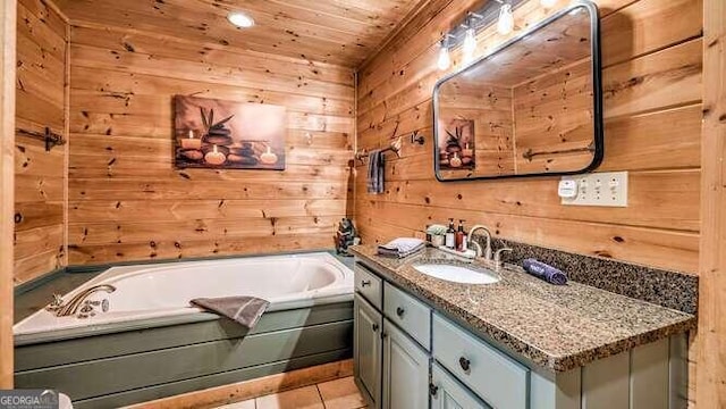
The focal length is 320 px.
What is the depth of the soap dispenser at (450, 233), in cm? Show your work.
Edges: (450, 218), (449, 248)
True span: about 16.9 cm
Apparent span = sqrt((450 - 449)^2 + (248 - 218)^2) = 30 px
Distance = focal length * true span / apparent span = 320 * 16.9 / 30 = 180.3 cm
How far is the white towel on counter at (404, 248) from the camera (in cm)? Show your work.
Edges: (377, 246), (424, 246)
True span: about 25.2 cm
Apparent span = 424 - 377 = 47 px
Distance = focal length * true span / apparent span = 320 * 25.2 / 47 = 171.6 cm
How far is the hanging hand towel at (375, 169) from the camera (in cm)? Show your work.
Edges: (376, 150), (375, 194)
True span: about 36.6 cm
Apparent span = sqrt((376 - 375)^2 + (194 - 150)^2) = 44 px
Distance = focal length * true span / apparent span = 320 * 36.6 / 44 = 266.2 cm
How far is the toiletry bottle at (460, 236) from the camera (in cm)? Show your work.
Edges: (460, 219), (460, 251)
True span: about 17.1 cm
Apparent span = 251 - 219 = 32 px
Distance = focal length * true span / apparent span = 320 * 17.1 / 32 = 171.0 cm
